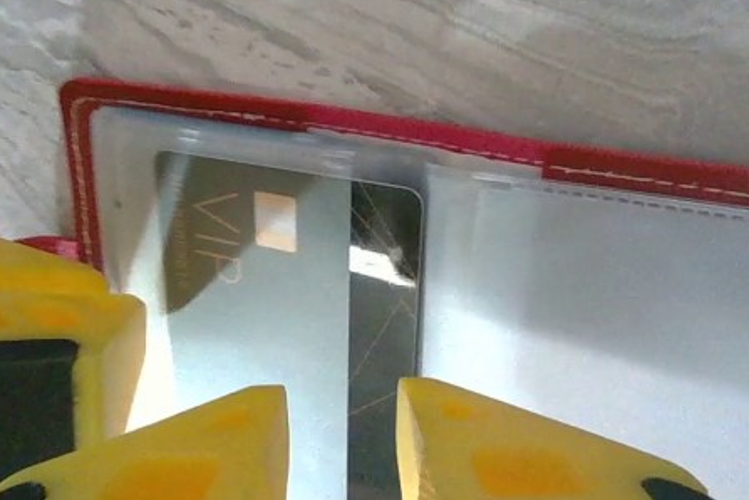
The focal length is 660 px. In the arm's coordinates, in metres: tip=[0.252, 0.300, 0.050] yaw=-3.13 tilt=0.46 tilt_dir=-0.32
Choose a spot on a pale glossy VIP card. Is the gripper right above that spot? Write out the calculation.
Pale glossy VIP card: pixel (290, 265)
Spot straight below the gripper: (407, 322)
Error right in the picture: about -0.023 m
Error up in the picture: about 0.006 m
Picture right, in the arm's axes = (cos(yaw), sin(yaw)) = (cos(-3.13), sin(-3.13)) = (-1.000, -0.012)
Picture up, in the arm's axes = (-sin(yaw), cos(yaw)) = (0.012, -1.000)
Move = error right * picture right + error up * picture up = -0.023 * (-1.000, -0.012) + 0.006 * (0.012, -1.000) = (0.023, -0.006) m
Target = tip + move = (0.252, 0.300) + (0.023, -0.006) = (0.275, 0.294) m
Distance to move = sqrt(0.023^2 + (-0.006)^2) = 0.024 m
Lined up (within 0.02 m)? 0.024 >= 0.02, so no
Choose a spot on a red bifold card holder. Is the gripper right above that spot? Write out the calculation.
Red bifold card holder: pixel (666, 306)
Spot straight below the gripper: (407, 322)
Error right in the picture: about 0.041 m
Error up in the picture: about 0.010 m
Picture right, in the arm's axes = (cos(yaw), sin(yaw)) = (cos(-3.13), sin(-3.13)) = (-1.000, -0.012)
Picture up, in the arm's axes = (-sin(yaw), cos(yaw)) = (0.012, -1.000)
Move = error right * picture right + error up * picture up = 0.041 * (-1.000, -0.012) + 0.010 * (0.012, -1.000) = (-0.041, -0.010) m
Target = tip + move = (0.252, 0.300) + (-0.041, -0.010) = (0.211, 0.290) m
Distance to move = sqrt((-0.041)^2 + (-0.010)^2) = 0.042 m
Lined up (within 0.02 m)? 0.042 >= 0.02, so no
